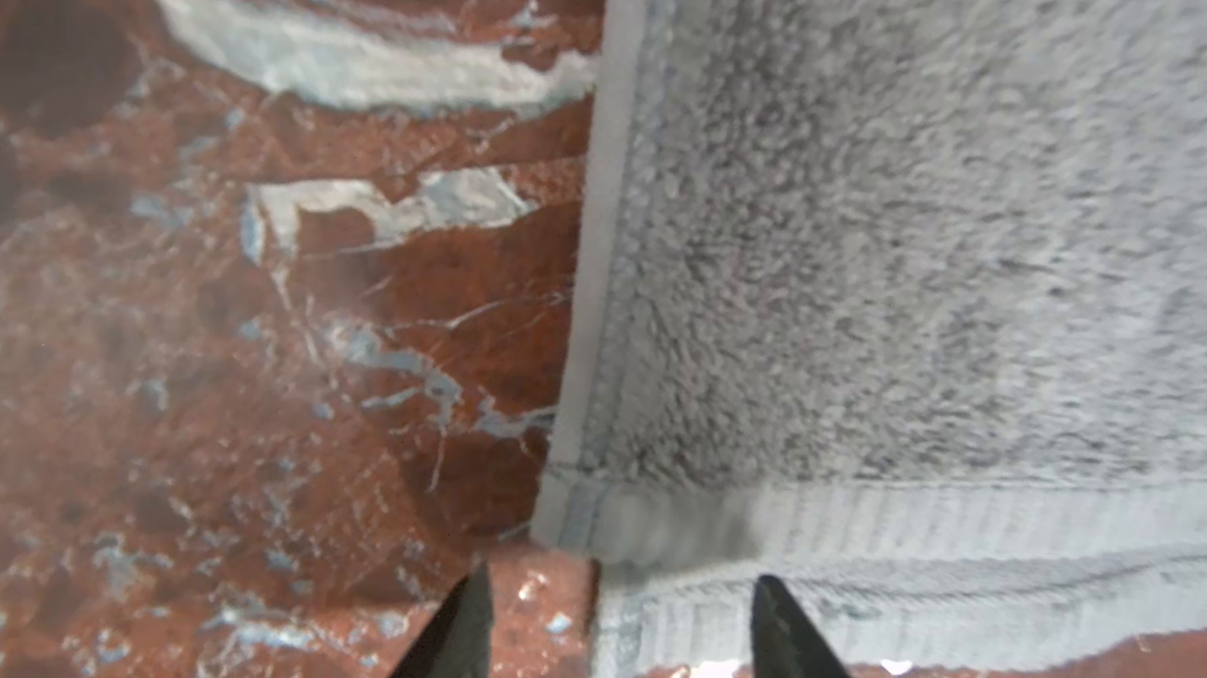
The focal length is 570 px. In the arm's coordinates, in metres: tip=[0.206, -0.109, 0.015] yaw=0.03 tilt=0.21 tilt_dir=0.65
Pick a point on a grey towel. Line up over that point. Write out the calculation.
Grey towel: pixel (1007, 258)
Going straight down, the gripper lands at: (608, 584)
Offset right in the image ≈ 0.058 m
Offset up in the image ≈ 0.056 m
Image right, in the arm's axes = (cos(yaw), sin(yaw)) = (cos(0.03), sin(0.03)) = (1.000, 0.030)
Image up, in the arm's axes = (-sin(yaw), cos(yaw)) = (-0.030, 1.000)
Move = offset right * image right + offset up * image up = 0.058 * (1.000, 0.030) + 0.056 * (-0.030, 1.000) = (0.056, 0.058) m
New position = tip + move = (0.206, -0.109) + (0.056, 0.058) = (0.262, -0.051) m
Distance to move = sqrt(0.056^2 + 0.058^2) = 0.081 m
Lined up before the move (within 0.02 m)? 0.081 >= 0.02, so no
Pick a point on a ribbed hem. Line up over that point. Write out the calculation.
Ribbed hem: pixel (1002, 616)
Going straight down, the gripper lands at: (608, 584)
Offset right in the image ≈ 0.078 m
Offset up in the image ≈ -0.014 m
Image right, in the arm's axes = (cos(yaw), sin(yaw)) = (cos(0.03), sin(0.03)) = (1.000, 0.030)
Image up, in the arm's axes = (-sin(yaw), cos(yaw)) = (-0.030, 1.000)
Move = offset right * image right + offset up * image up = 0.078 * (1.000, 0.030) + (-0.014) * (-0.030, 1.000) = (0.078, -0.012) m
New position = tip + move = (0.206, -0.109) + (0.078, -0.012) = (0.284, -0.121) m
Distance to move = sqrt(0.078^2 + (-0.012)^2) = 0.079 m
Lined up before the move (within 0.02 m)? 0.079 >= 0.02, so no
